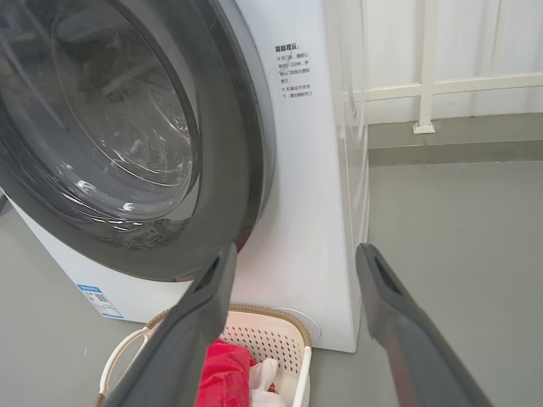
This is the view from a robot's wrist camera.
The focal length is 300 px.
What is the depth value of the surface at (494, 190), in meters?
0.831 m from the camera.
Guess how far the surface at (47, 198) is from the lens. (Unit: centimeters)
Approximately 47.6 cm.
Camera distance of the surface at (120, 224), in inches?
Depth: 18.3 in.
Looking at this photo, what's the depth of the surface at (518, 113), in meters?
It's 1.066 m away.
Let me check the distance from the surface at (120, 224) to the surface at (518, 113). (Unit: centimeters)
Roughly 135.5 cm.
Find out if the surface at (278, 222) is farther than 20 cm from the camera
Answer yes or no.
Yes.
